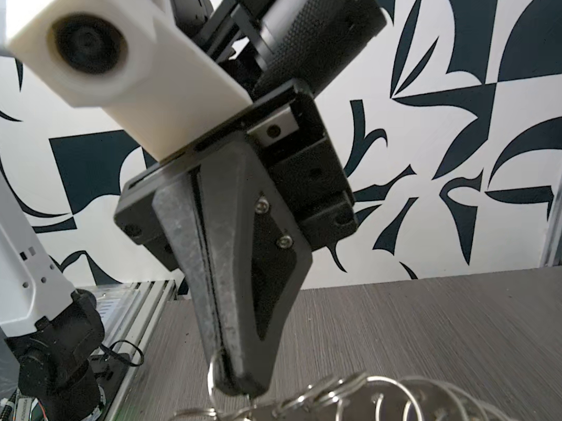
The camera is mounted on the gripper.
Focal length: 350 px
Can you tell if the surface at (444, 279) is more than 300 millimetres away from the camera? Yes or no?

yes

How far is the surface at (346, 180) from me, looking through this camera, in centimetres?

approx. 16.1 centimetres

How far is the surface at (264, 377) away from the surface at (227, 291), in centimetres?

approx. 2.7 centimetres

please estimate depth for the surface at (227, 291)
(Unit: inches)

approx. 4.3 inches

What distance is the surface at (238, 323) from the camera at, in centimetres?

approx. 10.3 centimetres

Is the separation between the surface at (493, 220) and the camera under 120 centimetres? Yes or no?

yes

